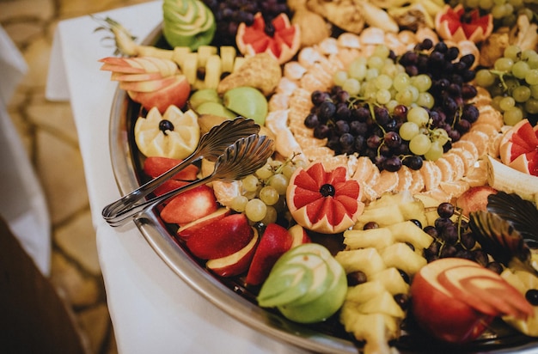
[INFO] spatial distance the pineapple chunk located at 369,238 to the silver serving tongs located at 223,170: 16.6 centimeters
[INFO] the pineapple chunk located at 369,238 size along longest axis: 5.0 centimeters
[INFO] the sliced fruit arrangement located at 462,299 - width: 7.3 centimeters
[INFO] the red apple slice located at 221,237 physical width: 3.7 centimeters
[INFO] the silver serving tongs located at 223,170 size along longest axis: 19.5 centimeters
[INFO] viewer distance to the red apple slice located at 221,237: 57.1 centimeters
[INFO] the pineapple chunk located at 369,238 vs the sliced fruit arrangement located at 462,299 nearer camera: The sliced fruit arrangement
